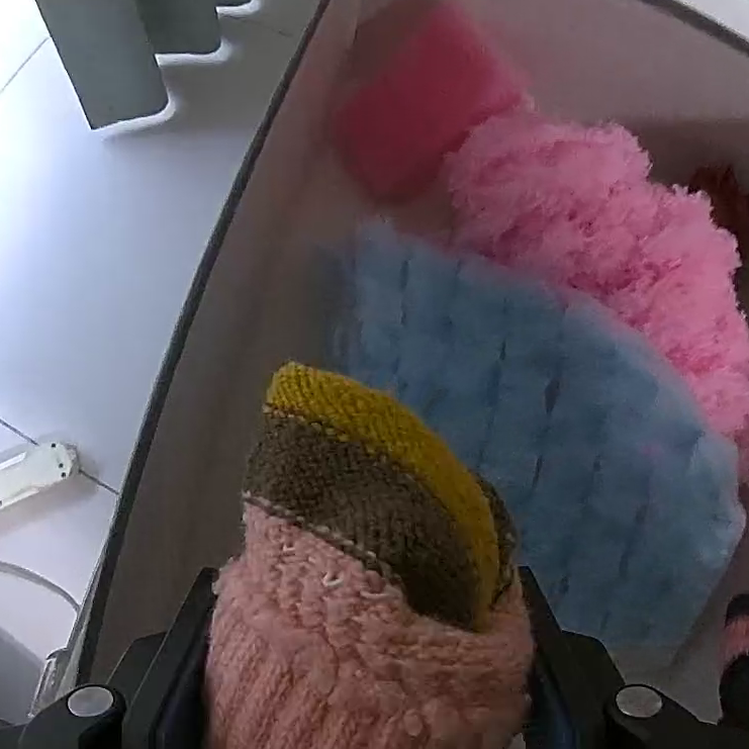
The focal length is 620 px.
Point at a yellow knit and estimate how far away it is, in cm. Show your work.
Position in the image: (340, 402)
Edge pixels: (288, 363), (499, 553)
Span in pixels = sqrt((499 - 288)^2 + (553 - 363)^2) = 284 px
Physical span ≈ 4.1 cm
Depth = focal length * physical span / span in pixels = 620 * 4.1 / 284 = 9.0 cm
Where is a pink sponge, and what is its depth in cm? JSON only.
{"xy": [396, 128], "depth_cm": 20.0}
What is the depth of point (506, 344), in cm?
18.4
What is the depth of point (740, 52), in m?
0.16
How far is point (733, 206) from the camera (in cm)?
20.3
